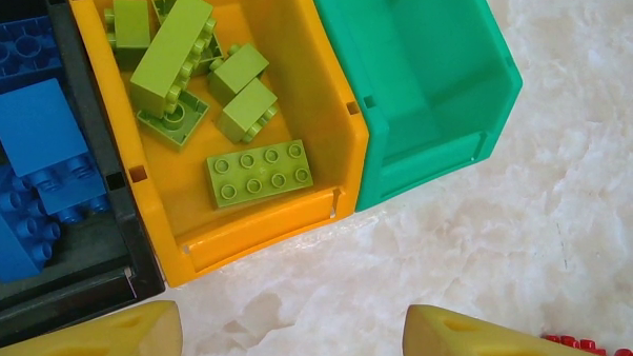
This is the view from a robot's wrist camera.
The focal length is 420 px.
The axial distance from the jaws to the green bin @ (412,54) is 27 centimeters.
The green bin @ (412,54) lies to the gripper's right.
